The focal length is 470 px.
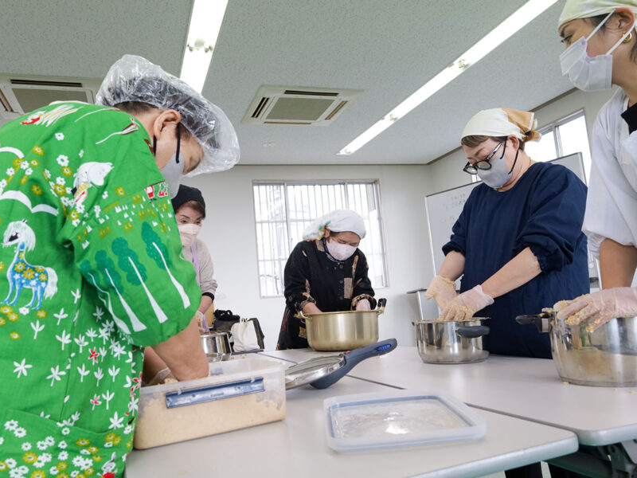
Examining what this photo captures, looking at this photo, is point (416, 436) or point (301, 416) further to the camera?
point (301, 416)

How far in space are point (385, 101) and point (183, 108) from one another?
3622 mm

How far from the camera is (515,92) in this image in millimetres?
4494

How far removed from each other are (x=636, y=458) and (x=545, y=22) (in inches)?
132

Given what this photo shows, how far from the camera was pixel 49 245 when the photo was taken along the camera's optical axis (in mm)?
646

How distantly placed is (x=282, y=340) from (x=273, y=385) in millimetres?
1870

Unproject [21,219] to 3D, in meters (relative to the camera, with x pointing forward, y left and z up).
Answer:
(0.63, 0.40, 0.03)

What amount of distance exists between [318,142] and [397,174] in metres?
1.81

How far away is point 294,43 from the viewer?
332cm

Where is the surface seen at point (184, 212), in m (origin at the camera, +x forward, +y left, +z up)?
(2.56, 0.73, 0.15)

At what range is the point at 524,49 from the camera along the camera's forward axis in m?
3.66

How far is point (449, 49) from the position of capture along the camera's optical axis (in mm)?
3571

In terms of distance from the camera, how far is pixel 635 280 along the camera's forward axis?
13.2ft

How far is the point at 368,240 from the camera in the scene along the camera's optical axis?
6.69 m

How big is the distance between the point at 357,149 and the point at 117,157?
5.41 metres

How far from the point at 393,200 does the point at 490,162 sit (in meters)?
5.02

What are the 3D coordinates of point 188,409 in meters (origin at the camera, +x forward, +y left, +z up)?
(0.80, 0.22, -0.29)

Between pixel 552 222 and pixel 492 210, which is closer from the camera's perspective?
pixel 552 222

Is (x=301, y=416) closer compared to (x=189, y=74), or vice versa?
(x=301, y=416)

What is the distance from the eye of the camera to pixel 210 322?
3065 millimetres

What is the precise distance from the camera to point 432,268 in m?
6.80

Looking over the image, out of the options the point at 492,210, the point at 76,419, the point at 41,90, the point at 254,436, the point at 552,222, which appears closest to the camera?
the point at 76,419

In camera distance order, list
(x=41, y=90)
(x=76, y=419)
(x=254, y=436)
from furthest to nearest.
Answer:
(x=41, y=90), (x=254, y=436), (x=76, y=419)
